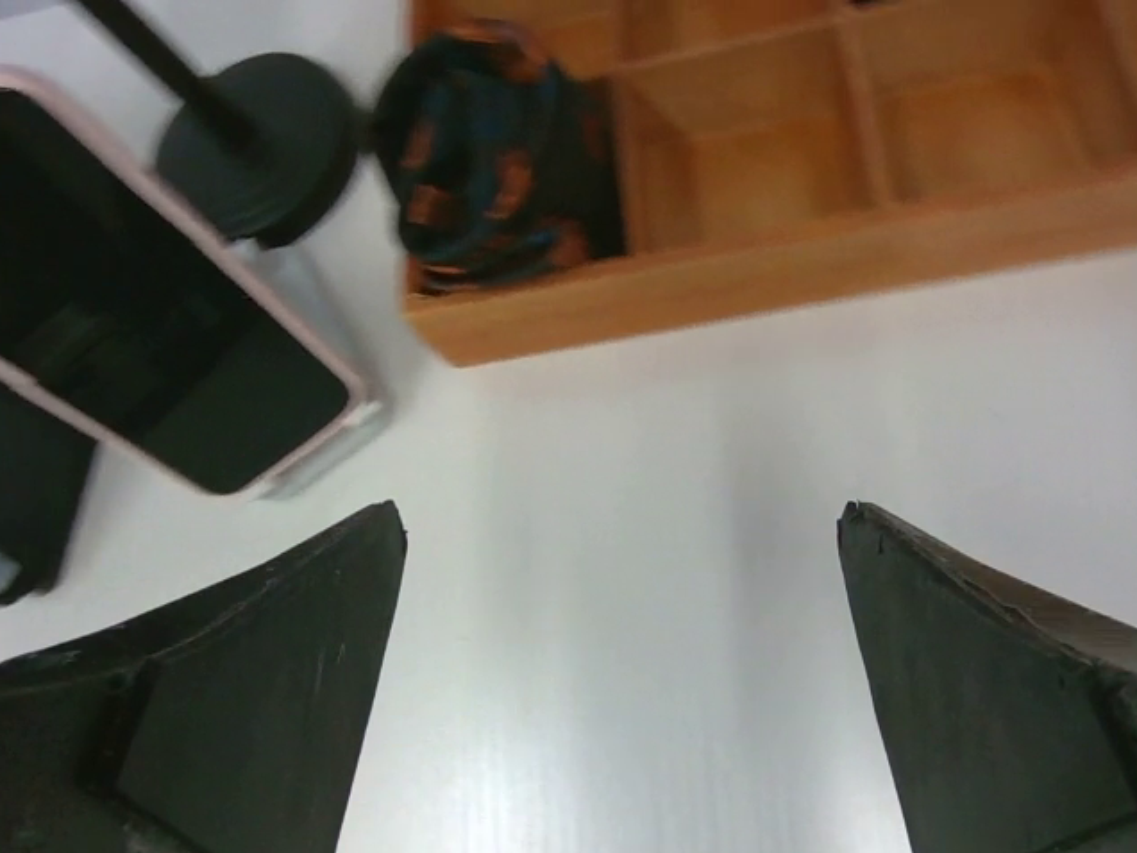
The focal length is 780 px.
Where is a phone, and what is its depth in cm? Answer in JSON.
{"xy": [49, 267], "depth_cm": 22.2}
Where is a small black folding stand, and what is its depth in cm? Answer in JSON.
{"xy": [27, 456], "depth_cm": 34.4}
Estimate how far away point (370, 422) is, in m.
0.319
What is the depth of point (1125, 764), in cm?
6.4
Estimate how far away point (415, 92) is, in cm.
26.9
